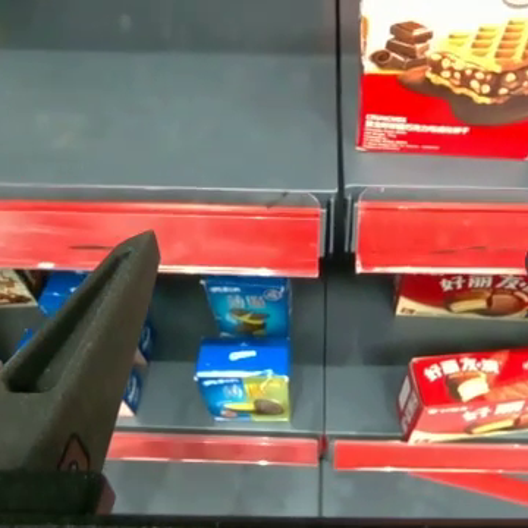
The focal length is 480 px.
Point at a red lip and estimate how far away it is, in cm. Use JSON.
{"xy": [79, 228], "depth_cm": 25.8}
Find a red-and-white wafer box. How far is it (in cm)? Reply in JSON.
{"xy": [468, 74], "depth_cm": 21.9}
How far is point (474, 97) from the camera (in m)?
0.23
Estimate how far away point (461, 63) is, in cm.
21.5
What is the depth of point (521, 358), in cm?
50.8
